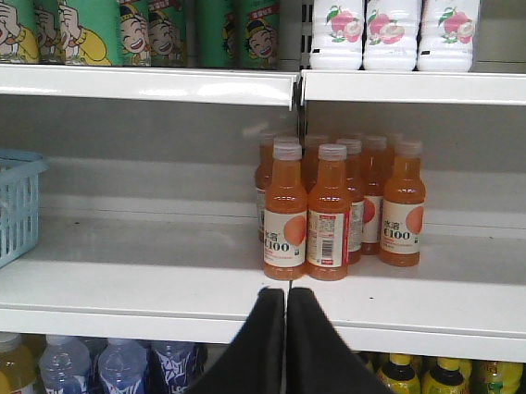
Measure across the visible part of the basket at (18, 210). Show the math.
Real size ≈ 16.8 cm
Edge pixels: (18, 151), (18, 255)
Size in the image = 255 − 151 = 104 px
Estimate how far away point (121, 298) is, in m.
0.61
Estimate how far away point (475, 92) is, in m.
0.46
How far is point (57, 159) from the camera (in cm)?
88.3
